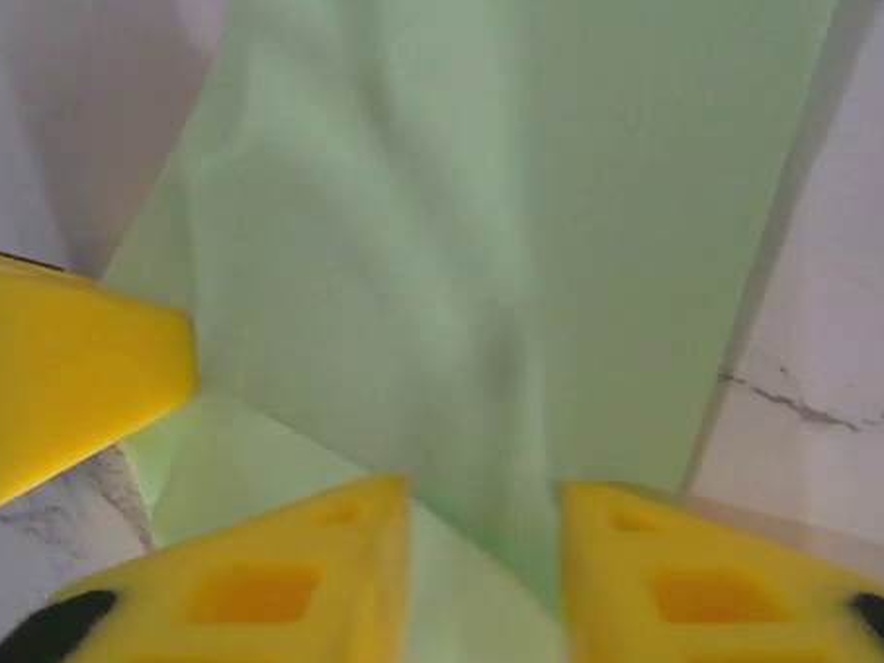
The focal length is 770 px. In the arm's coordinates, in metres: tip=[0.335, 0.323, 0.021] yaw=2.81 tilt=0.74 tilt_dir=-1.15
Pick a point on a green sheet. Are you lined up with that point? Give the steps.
Green sheet: at (454, 214)
Going straight down, the gripper lands at: (519, 504)
Offset right in the picture ≈ -0.009 m
Offset up in the picture ≈ 0.039 m
Picture right, in the arm's axes = (cos(yaw), sin(yaw)) = (cos(2.81), sin(2.81)) = (-0.946, 0.326)
Picture up, in the arm's axes = (-sin(yaw), cos(yaw)) = (-0.326, -0.946)
Move = offset right × picture right + offset up × picture up = -0.009 × (-0.946, 0.326) + 0.039 × (-0.326, -0.946) = (-0.004, -0.040) m
Target = tip + move = (0.335, 0.323) + (-0.004, -0.040) = (0.331, 0.283) m
Distance to move = √((-0.004)² + (-0.040)²) = 0.040 m
Lined up (within 0.02 m)? 0.040 ≥ 0.02, so no
